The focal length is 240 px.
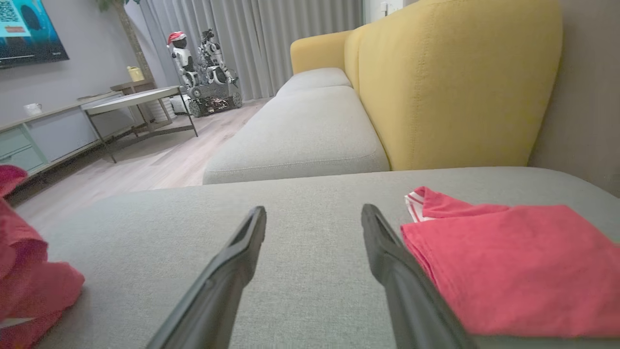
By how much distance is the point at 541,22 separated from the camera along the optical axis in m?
0.41

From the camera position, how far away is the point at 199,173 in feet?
5.05

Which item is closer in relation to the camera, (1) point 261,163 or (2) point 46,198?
(1) point 261,163

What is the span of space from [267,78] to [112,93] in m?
1.97

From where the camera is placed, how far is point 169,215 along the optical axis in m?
0.43

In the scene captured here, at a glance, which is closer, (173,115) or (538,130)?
(538,130)

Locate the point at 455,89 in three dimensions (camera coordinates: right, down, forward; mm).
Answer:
(296, -213, 480)

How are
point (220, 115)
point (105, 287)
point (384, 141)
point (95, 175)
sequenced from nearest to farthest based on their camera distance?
point (105, 287) → point (384, 141) → point (95, 175) → point (220, 115)

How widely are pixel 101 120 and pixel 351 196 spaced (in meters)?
2.80

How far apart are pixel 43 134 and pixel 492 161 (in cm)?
277.8

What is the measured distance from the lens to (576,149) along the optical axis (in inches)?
17.55

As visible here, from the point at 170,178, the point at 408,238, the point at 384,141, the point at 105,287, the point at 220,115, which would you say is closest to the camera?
the point at 408,238

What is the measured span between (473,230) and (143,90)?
11.343ft

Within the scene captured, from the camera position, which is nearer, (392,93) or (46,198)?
(392,93)

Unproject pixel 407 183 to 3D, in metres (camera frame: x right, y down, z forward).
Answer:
(0.171, -0.017, 0.419)

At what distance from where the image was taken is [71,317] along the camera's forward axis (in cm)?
27.6

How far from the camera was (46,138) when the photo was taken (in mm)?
1750

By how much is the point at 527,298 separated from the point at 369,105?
0.94 metres

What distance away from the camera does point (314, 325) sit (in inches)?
8.97

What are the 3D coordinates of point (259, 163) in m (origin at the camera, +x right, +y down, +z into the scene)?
(-0.146, -0.086, 0.684)

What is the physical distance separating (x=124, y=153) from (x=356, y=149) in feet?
8.08

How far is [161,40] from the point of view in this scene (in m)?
3.38

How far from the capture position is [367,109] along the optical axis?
106.7 cm
